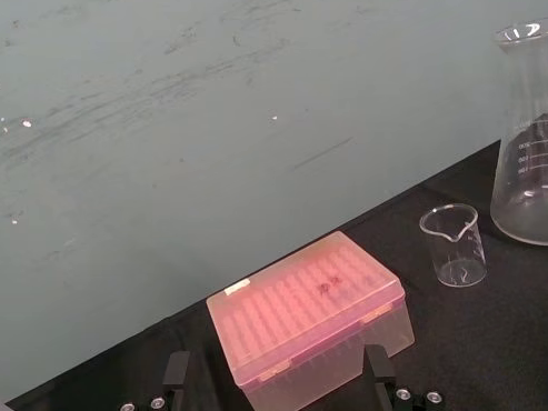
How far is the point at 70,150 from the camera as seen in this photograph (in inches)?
21.95

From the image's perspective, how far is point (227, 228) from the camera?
663 mm

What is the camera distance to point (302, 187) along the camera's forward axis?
2.245ft

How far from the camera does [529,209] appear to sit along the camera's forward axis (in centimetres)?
31.7

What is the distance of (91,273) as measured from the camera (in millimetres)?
616

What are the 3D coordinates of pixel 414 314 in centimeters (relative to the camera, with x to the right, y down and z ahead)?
(9.8, 7.7, 31.2)

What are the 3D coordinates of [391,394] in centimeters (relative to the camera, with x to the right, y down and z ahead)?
(4.0, 6.4, 15.0)

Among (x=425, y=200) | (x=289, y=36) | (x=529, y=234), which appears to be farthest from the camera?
(x=289, y=36)

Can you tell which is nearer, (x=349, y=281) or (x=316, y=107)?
(x=349, y=281)

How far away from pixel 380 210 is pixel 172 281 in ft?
1.149

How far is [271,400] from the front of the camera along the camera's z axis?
26.6 cm

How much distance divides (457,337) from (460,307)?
26 millimetres

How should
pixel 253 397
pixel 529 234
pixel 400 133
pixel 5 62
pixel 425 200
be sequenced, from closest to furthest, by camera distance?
1. pixel 253 397
2. pixel 529 234
3. pixel 425 200
4. pixel 5 62
5. pixel 400 133

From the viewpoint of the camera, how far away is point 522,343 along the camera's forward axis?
259mm

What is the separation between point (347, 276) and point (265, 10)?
43.3 cm

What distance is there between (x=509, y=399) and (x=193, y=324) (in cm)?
26.9

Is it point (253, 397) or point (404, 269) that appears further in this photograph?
point (404, 269)

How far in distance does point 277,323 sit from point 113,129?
39.4 cm

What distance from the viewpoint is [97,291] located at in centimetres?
62.6

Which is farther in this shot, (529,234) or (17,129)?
(17,129)

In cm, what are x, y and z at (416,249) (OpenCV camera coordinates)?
(12.0, 3.7, 37.6)

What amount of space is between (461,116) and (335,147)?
9.54 inches

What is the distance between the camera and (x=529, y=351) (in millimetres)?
252
